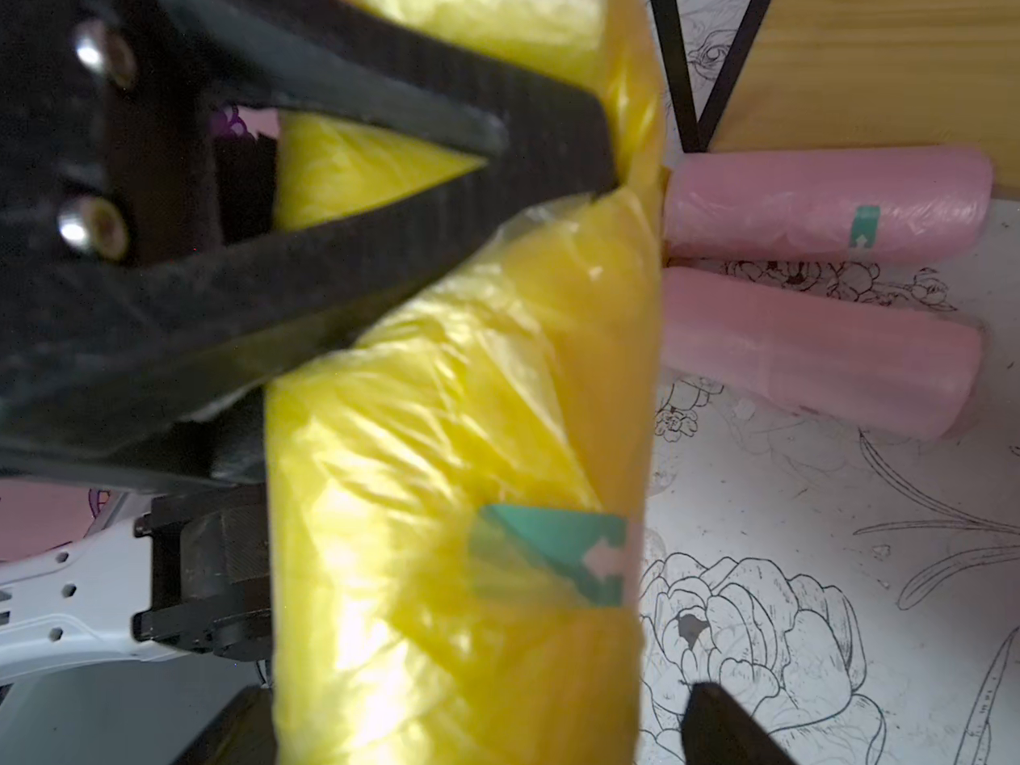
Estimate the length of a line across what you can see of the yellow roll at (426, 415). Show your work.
Actual span ~ 5.5 cm
Edges: (266, 411), (654, 422)
Span in the image = sqrt((654 - 266)**2 + (422 - 411)**2) = 388 px
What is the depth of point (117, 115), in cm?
6.6
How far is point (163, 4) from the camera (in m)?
0.070
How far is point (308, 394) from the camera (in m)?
0.075
